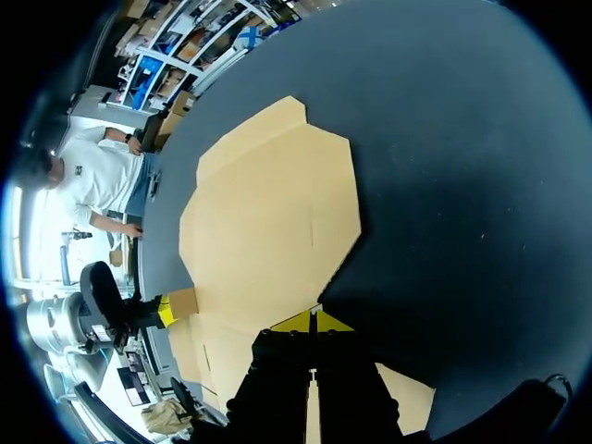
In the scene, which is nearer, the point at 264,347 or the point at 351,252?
the point at 264,347

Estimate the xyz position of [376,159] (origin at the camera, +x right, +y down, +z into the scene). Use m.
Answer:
(0.042, -0.049, 0.113)

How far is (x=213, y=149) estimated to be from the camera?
8.68 inches

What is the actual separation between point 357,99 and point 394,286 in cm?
13.7

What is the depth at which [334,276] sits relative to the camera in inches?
4.82

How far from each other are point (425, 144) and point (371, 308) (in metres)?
0.106

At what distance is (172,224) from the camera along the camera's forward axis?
29.3cm

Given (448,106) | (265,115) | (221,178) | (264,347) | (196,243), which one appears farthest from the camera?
(196,243)

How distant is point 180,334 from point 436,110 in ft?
1.301

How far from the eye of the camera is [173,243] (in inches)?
11.16

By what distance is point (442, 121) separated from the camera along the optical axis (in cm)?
8.8

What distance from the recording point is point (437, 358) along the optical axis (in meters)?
0.081

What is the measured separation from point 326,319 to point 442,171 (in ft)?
0.343

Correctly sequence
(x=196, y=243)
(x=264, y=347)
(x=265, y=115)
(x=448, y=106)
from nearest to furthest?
1. (x=264, y=347)
2. (x=448, y=106)
3. (x=265, y=115)
4. (x=196, y=243)

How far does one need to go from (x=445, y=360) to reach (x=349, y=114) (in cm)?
18.0

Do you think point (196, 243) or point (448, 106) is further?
point (196, 243)

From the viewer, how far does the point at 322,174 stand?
129mm

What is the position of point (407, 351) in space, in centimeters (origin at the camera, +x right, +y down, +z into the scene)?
(5.8, 6.9, 9.2)

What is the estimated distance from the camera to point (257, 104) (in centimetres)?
18.7

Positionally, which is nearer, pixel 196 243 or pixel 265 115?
pixel 265 115

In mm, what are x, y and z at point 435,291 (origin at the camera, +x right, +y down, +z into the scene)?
(69, 30, 89)

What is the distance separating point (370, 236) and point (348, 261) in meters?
0.021

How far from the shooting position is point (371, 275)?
110 millimetres
